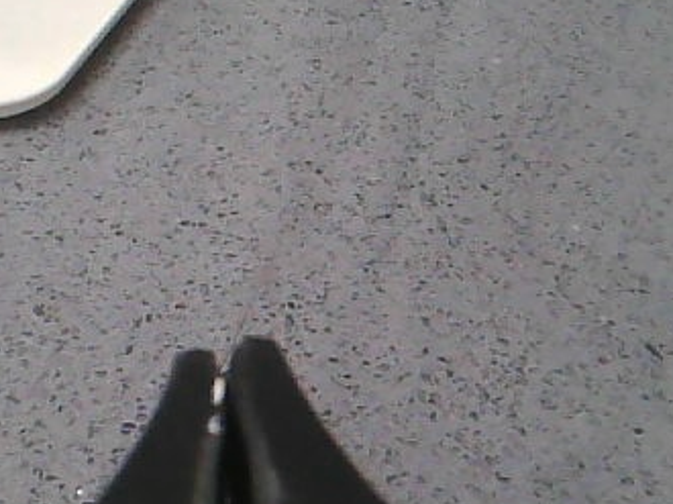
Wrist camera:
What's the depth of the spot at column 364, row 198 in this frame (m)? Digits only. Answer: 0.354
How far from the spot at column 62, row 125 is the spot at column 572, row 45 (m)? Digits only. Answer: 0.229
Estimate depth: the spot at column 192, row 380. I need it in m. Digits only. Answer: 0.105
